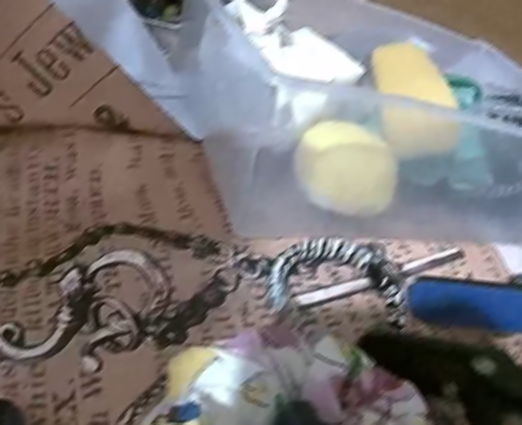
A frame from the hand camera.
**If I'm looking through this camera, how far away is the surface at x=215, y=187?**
8.5 in.

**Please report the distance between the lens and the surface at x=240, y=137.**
7.0 in.

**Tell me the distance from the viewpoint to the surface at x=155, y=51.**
10.6 in.

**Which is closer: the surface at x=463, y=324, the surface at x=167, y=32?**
The surface at x=463, y=324.

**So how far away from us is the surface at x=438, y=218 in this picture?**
8.6 in.

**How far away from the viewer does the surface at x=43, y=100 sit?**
7.7 in.

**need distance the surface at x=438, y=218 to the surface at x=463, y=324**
2.3 in.

